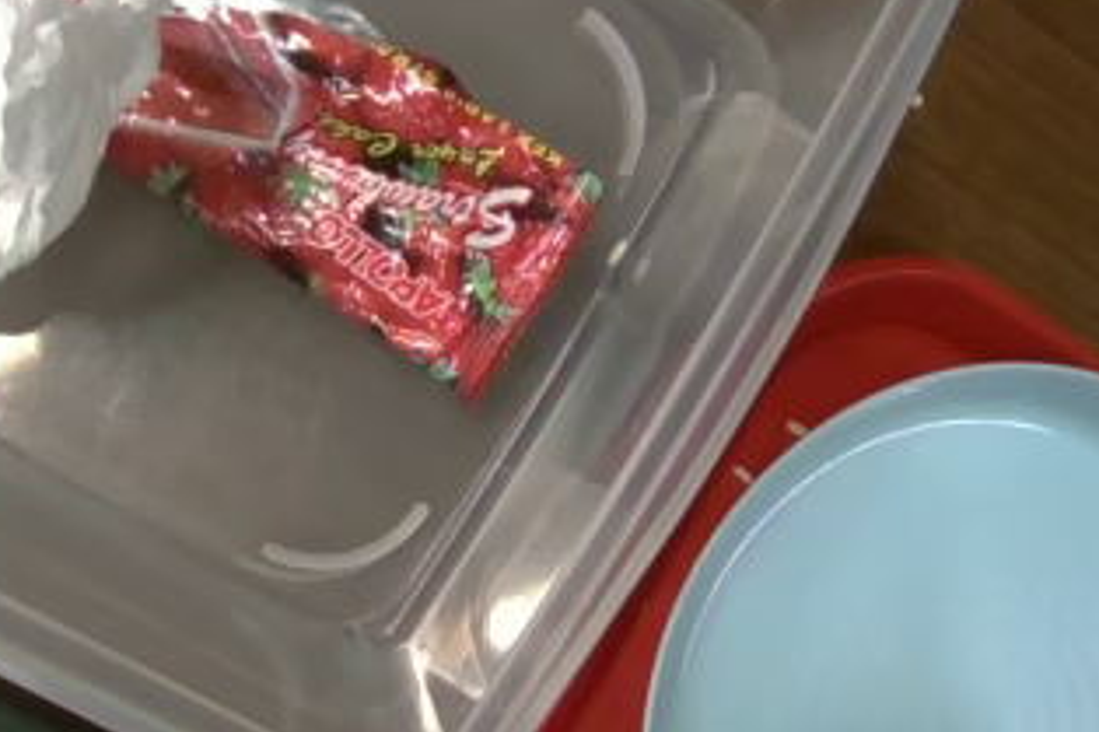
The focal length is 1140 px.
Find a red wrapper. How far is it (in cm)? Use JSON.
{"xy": [313, 141], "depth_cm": 23.4}
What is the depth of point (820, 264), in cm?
17.2
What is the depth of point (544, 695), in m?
0.169
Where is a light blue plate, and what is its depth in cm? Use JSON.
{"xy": [999, 670], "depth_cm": 29.3}
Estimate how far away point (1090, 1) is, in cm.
29.2
